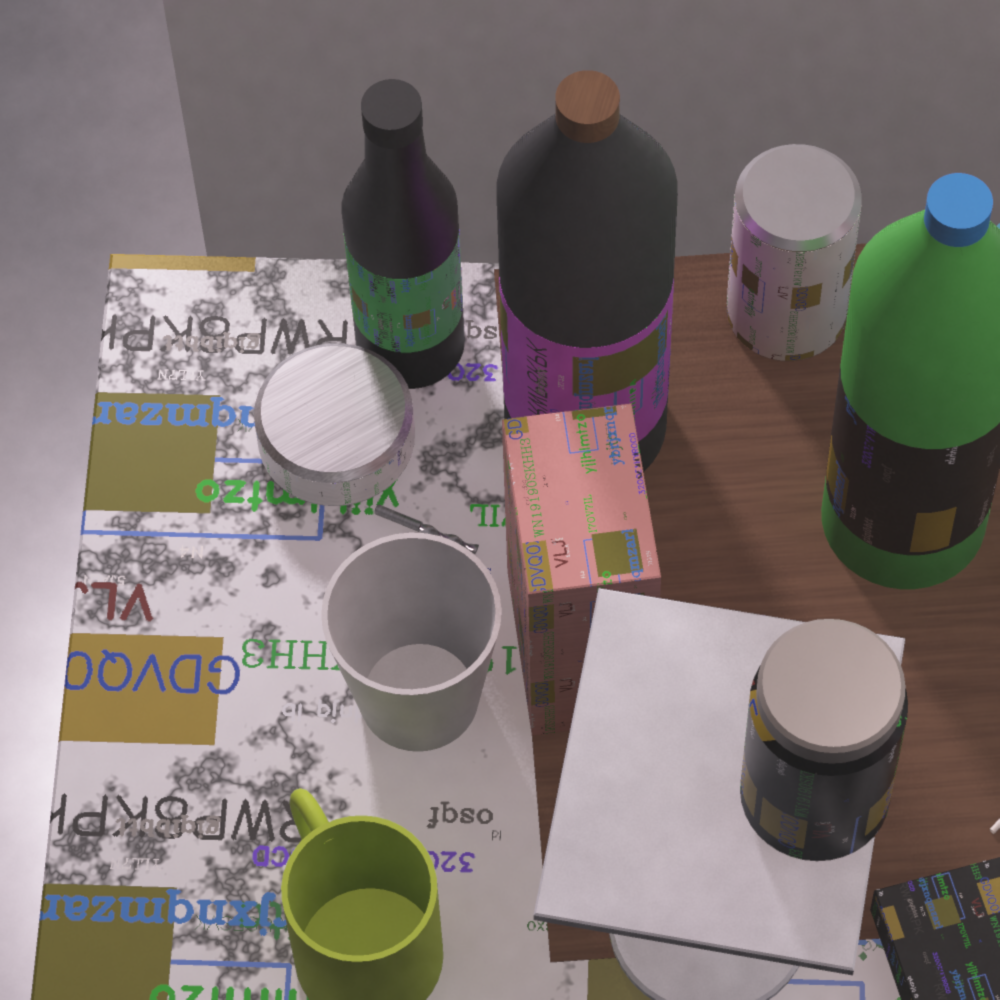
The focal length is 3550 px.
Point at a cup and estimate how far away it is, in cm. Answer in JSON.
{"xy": [413, 636], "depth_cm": 185.4}
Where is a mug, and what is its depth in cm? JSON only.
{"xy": [360, 908], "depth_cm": 179.2}
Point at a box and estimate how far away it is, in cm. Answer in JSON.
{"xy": [571, 542], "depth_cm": 170.3}
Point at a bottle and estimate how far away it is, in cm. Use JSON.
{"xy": [919, 394], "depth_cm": 169.2}
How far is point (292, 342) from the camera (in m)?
1.952
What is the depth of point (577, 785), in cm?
162.0
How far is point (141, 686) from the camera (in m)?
1.856
